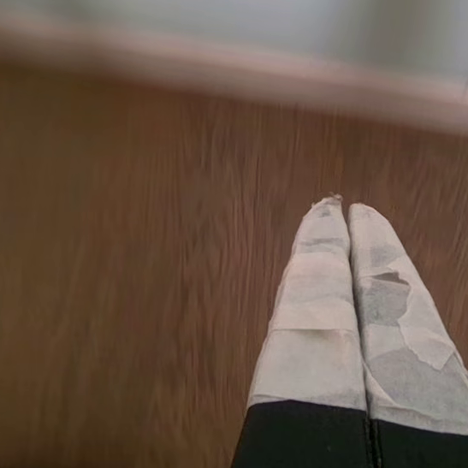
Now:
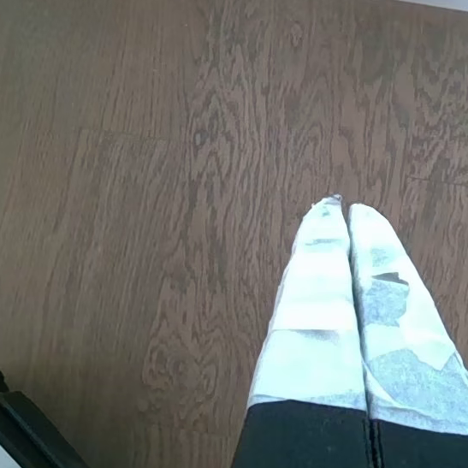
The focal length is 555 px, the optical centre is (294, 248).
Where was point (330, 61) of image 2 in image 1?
[313, 172]
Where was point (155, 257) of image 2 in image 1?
[148, 356]
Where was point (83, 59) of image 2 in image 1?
[84, 168]
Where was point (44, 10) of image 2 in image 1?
[48, 123]
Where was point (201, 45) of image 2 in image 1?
[194, 157]
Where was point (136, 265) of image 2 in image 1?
[130, 364]
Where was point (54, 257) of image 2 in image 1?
[52, 357]
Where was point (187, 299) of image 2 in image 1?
[178, 396]
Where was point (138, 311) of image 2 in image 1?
[131, 408]
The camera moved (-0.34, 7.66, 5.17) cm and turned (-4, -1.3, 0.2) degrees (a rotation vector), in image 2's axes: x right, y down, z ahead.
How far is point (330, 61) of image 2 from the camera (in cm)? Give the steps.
In image 1: (313, 172)
Lens distortion: small
With the camera's turn undone = (313, 172) rotated by (4, 1.3, -0.2) degrees = (326, 132)
Shift in y = 132 − 61 = 71 px
Pixels from centre = 132 − 248 = -116 px
Depth = (focal length × move down − pixels from centre × move ahead) / shift = (555 × 7.66 − (-116) × 5.17) / 71 = (4251.3 − (-599.72)) / 71 = 4851.02 / 71 = 68.3 cm
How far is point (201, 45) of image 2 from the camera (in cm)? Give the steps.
In image 1: (194, 157)
Lens distortion: small
With the camera's turn undone = (194, 157) rotated by (4, 1.3, -0.2) degrees = (205, 117)
Shift in y = 117 − 45 = 72 px
Pixels from centre = 117 − 248 = -131 px
Depth = (focal length × move down − pixels from centre × move ahead) / shift = (555 × 7.66 − (-131) × 5.17) / 72 = (4251.3 − (-677.27)) / 72 = 4928.57 / 72 = 68.5 cm
